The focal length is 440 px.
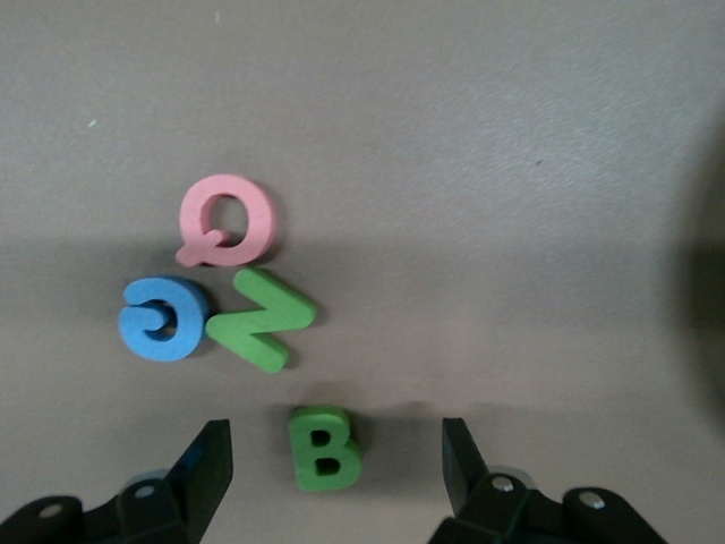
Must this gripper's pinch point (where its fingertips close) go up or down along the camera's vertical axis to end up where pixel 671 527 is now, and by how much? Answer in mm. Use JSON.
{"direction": "down", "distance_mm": 40}

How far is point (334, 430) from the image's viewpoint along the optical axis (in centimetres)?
16.2

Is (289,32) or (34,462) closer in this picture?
(289,32)

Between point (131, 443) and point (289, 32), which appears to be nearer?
point (289, 32)

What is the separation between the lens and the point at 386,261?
0.161 meters

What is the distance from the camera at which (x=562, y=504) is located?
105 mm

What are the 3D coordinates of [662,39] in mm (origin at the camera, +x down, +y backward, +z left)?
(-80, -148, -101)

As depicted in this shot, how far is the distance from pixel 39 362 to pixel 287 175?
4.83 inches

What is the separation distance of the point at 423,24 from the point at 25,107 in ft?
0.477

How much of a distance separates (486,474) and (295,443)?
0.251 feet

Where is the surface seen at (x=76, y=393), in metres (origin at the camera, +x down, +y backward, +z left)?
(0.048, -0.172, 0.114)

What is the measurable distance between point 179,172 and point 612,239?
6.24 inches

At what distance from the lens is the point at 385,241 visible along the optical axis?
0.525 feet

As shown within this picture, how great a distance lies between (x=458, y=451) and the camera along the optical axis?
0.128 m

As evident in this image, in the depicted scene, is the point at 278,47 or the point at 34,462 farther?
the point at 34,462

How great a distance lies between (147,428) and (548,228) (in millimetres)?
172

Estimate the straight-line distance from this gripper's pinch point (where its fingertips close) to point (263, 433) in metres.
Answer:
0.030

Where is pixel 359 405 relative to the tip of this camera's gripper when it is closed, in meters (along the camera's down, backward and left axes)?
(-0.009, -0.005, -0.009)

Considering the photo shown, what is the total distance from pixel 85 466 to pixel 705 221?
9.99 inches

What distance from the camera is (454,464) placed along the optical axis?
13.0cm

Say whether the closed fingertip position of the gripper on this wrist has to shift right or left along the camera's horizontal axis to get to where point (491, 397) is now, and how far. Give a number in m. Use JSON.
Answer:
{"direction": "right", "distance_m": 0.059}

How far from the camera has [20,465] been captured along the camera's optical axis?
0.177m

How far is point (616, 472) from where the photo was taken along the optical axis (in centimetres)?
16.8

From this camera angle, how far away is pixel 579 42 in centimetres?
14.9

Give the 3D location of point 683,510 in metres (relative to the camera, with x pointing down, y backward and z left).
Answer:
(0.092, -0.170, -0.124)
